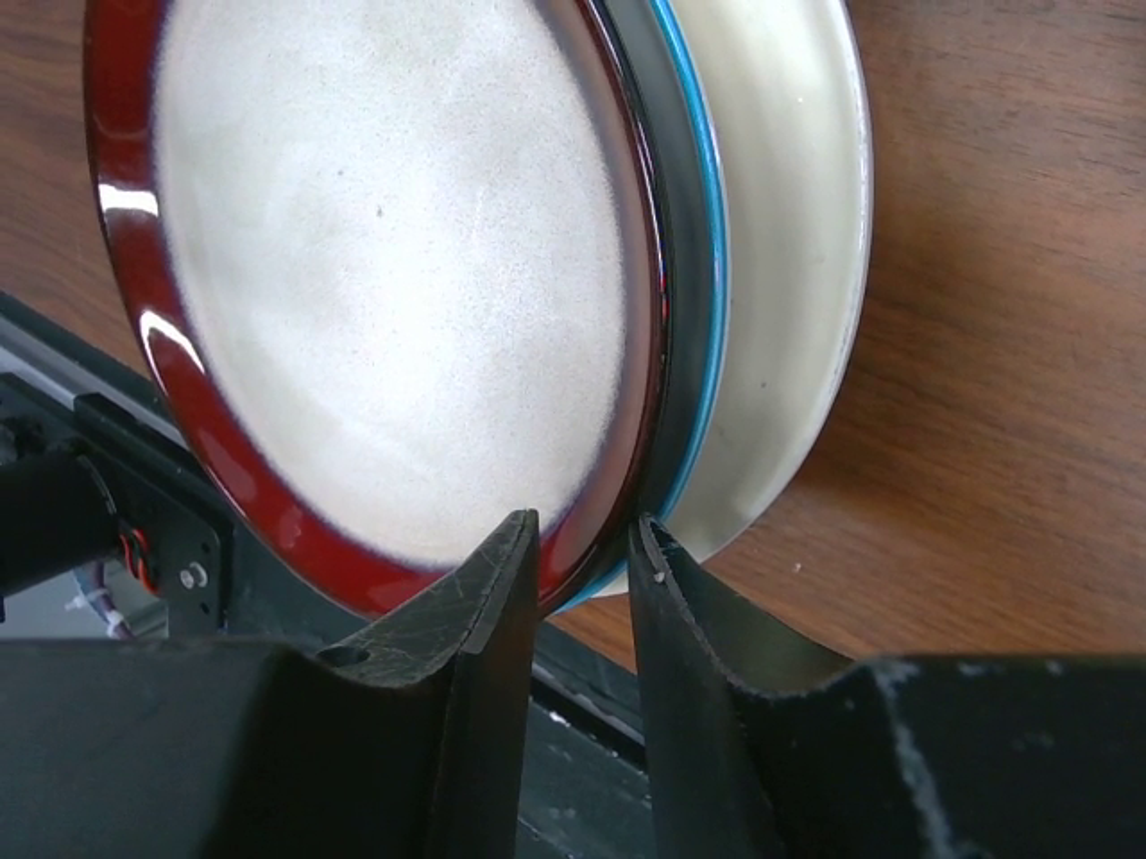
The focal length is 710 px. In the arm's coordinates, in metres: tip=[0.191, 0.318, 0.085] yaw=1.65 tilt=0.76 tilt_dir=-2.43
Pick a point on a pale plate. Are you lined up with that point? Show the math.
Pale plate: at (778, 61)
Going straight down, the gripper lands at: (583, 523)
Offset right in the picture ≈ 0.030 m
Offset up in the picture ≈ 0.090 m
Picture right, in the arm's axes = (cos(yaw), sin(yaw)) = (cos(1.65), sin(1.65)) = (-0.079, 0.997)
Picture up, in the arm's axes = (-sin(yaw), cos(yaw)) = (-0.997, -0.079)
Move = offset right · picture right + offset up · picture up = 0.030 · (-0.079, 0.997) + 0.090 · (-0.997, -0.079) = (-0.092, 0.023) m
Goal = tip + move = (0.191, 0.318) + (-0.092, 0.023) = (0.099, 0.341) m
Length of the move = √((-0.092)² + 0.023²) = 0.095 m
Lined up (within 0.02 m)? 0.095 ≥ 0.02, so no
